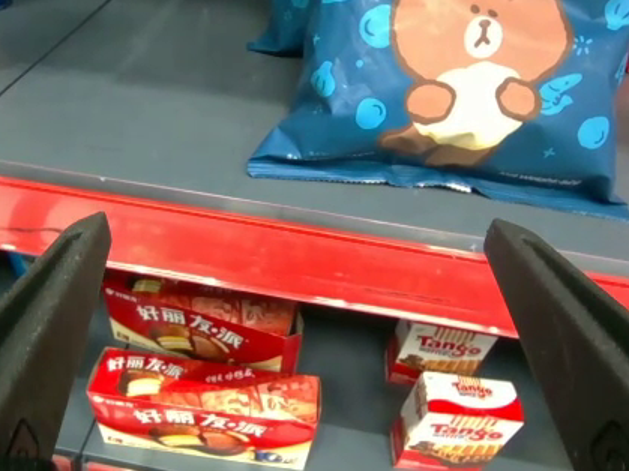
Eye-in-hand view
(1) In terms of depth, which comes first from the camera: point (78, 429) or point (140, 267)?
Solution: Point (140, 267).
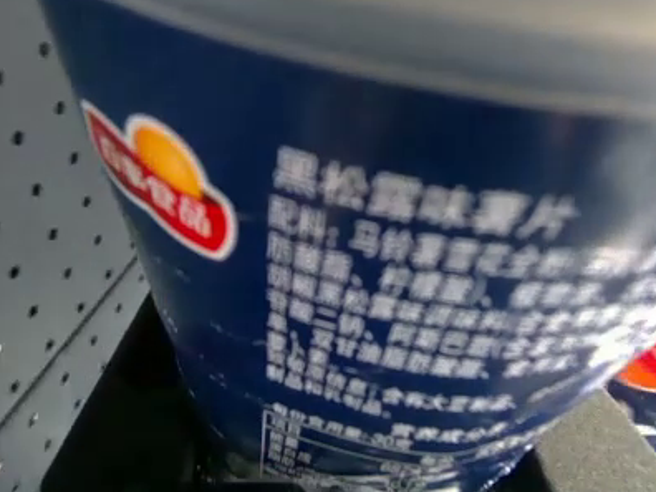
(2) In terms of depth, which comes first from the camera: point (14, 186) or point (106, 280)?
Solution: Point (14, 186).
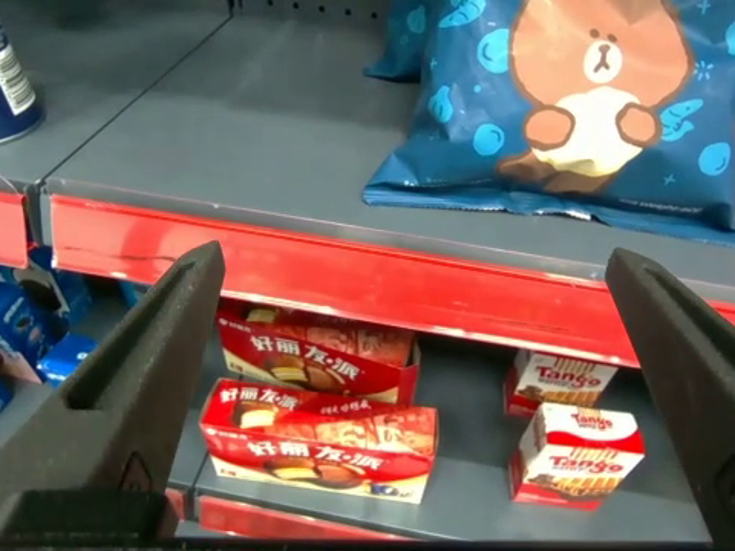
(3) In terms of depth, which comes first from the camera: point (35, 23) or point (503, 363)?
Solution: Point (35, 23).
